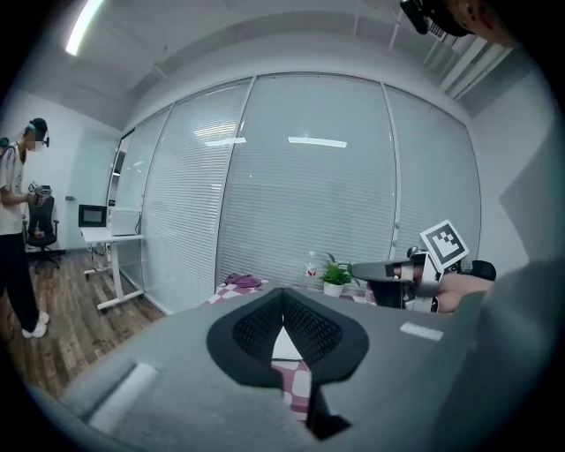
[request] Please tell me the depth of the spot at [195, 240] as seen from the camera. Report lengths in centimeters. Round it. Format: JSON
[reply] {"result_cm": 88}
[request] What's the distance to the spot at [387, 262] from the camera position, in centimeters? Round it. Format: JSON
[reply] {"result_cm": 18}
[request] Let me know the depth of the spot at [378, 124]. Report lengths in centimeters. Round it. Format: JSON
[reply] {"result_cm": 68}
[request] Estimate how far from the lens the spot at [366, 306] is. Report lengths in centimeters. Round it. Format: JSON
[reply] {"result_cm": 7}
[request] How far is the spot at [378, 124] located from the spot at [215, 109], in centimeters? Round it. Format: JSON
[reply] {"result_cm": 132}
